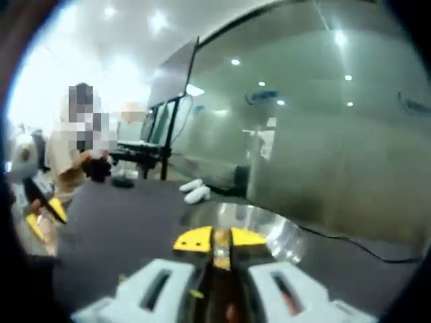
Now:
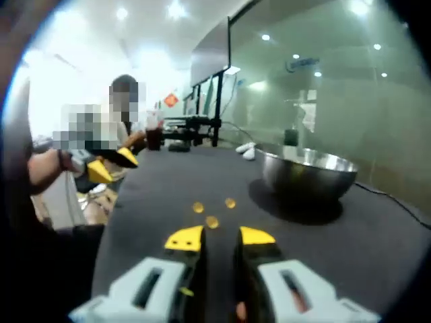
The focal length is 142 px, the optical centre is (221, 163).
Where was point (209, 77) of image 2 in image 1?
[164, 102]
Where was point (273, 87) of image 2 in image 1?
[232, 118]
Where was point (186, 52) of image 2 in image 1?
[154, 66]
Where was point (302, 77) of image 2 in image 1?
[262, 110]
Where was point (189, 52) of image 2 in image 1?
[156, 67]
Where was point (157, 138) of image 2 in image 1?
[101, 168]
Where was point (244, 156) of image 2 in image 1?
[186, 199]
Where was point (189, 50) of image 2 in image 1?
[157, 65]
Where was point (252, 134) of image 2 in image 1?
[204, 165]
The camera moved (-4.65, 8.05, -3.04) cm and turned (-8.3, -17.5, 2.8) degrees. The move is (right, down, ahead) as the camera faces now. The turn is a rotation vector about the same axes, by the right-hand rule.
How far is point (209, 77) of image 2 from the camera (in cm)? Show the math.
Match in image 1: (164, 102)
Lens distortion: too large to triangulate
Depth: about 77.8 cm
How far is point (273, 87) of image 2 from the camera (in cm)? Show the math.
Match in image 1: (232, 118)
Lens distortion: too large to triangulate
Depth: about 77.5 cm
